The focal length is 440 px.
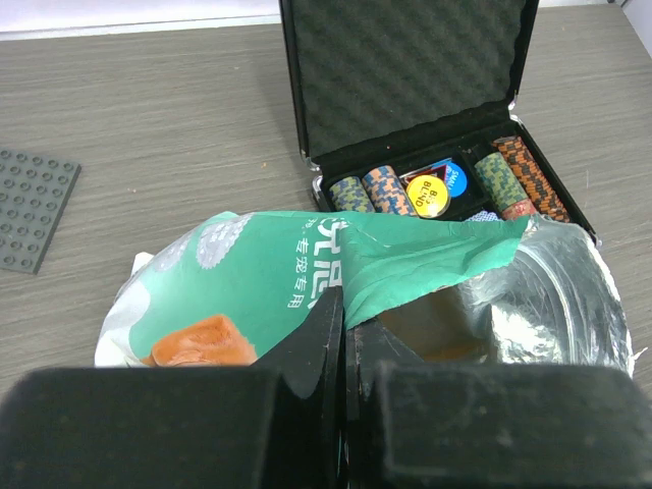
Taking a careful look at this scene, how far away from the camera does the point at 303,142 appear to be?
0.477 metres

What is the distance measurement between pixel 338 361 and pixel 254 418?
6.2 centimetres

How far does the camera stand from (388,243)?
15.9 cm

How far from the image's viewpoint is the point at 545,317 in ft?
0.642

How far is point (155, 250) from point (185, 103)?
0.634 feet

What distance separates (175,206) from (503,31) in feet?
1.406

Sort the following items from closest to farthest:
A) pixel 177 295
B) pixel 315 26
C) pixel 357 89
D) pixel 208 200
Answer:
pixel 177 295
pixel 315 26
pixel 357 89
pixel 208 200

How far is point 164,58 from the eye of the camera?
570mm

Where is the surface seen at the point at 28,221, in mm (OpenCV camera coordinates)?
(-305, -24, 465)

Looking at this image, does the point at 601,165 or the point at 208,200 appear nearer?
the point at 208,200

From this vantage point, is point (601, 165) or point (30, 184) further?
point (601, 165)

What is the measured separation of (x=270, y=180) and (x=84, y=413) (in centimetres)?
50.5

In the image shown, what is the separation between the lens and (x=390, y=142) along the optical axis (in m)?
0.520

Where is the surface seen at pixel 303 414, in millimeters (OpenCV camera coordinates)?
(-2, 18, 46)

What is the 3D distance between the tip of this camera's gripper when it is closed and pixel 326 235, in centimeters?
3.2

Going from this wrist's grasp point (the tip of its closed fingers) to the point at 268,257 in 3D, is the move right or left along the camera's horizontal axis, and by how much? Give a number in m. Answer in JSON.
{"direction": "left", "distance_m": 0.028}

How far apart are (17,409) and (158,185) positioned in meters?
0.507

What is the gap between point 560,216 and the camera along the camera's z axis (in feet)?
1.703

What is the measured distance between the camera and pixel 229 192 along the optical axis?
0.516 m

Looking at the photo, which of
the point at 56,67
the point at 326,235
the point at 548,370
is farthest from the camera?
the point at 56,67

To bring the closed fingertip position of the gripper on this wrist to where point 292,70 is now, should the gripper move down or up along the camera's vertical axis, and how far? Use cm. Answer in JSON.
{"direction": "up", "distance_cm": 18.6}

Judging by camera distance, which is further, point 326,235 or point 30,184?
point 30,184

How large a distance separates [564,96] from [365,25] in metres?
0.391

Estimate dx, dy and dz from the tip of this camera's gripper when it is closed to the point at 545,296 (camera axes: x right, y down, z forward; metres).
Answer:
(0.095, 0.005, 0.045)

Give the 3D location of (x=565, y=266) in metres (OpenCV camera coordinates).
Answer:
(0.105, 0.010, 0.186)

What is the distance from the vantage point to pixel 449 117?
546 millimetres

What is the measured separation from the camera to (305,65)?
42.7cm
